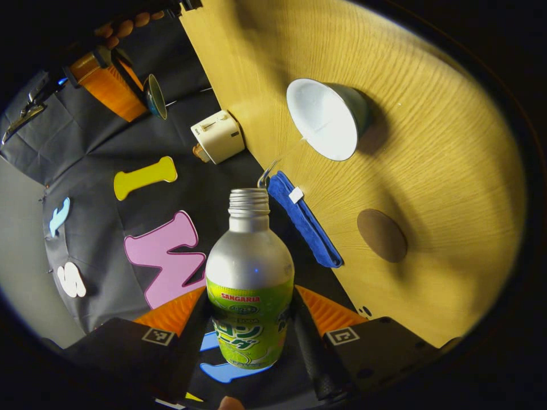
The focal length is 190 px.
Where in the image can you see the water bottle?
(249,279)

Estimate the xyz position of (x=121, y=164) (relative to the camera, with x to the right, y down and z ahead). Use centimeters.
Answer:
(-81.6, -26.2, 72.3)

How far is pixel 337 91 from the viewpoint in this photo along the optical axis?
0.086 m

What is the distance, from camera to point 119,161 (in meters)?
0.727

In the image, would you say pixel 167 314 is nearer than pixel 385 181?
Yes

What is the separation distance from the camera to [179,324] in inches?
2.67

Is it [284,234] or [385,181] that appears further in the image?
[284,234]

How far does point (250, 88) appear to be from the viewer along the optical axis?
31.1 cm

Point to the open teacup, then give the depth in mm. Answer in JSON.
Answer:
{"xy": [327, 118], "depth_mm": 112}

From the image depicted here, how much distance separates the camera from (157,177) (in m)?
0.694

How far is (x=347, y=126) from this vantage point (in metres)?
0.098

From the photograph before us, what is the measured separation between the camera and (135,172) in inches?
27.26

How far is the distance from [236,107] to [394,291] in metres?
0.669

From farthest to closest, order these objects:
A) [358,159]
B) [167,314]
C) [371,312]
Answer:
[371,312], [358,159], [167,314]

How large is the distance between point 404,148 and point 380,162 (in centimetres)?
3.8

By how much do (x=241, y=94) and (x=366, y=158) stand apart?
15.06 inches

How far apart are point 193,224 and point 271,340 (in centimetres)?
59.6

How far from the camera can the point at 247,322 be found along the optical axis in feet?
0.299

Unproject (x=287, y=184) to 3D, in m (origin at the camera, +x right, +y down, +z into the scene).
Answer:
(0.037, -0.062, 0.486)
